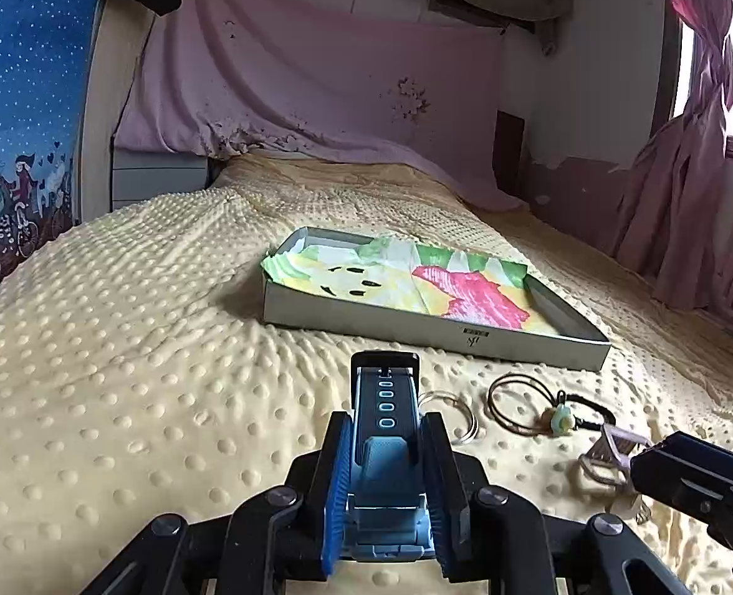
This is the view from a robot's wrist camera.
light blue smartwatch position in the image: (x=386, y=505)
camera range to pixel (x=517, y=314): 45 cm
